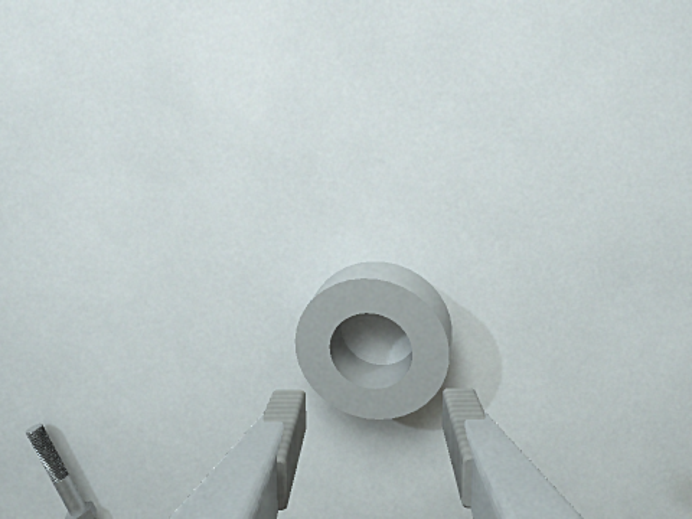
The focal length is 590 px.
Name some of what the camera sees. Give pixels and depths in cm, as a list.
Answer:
- bolt (59, 475): 29.7 cm

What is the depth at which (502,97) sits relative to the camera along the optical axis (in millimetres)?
203

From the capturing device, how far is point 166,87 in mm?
229

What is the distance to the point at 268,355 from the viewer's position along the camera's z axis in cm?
25.8

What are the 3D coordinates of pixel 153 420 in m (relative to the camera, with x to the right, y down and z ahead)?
(-0.089, 0.075, 0.284)

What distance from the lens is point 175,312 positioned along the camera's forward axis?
261mm

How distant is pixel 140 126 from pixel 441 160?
118 mm

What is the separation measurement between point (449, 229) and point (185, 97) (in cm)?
11.1

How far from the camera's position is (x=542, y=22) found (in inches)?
7.58

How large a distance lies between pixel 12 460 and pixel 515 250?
27.1cm

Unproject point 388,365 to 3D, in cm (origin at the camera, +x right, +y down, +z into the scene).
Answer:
(1.8, 4.4, 24.6)

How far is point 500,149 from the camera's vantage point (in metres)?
0.209

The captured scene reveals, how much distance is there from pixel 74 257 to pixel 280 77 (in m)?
0.122

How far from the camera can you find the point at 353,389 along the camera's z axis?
0.232 m

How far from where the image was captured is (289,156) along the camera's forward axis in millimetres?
227

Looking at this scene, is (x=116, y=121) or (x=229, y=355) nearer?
(x=116, y=121)
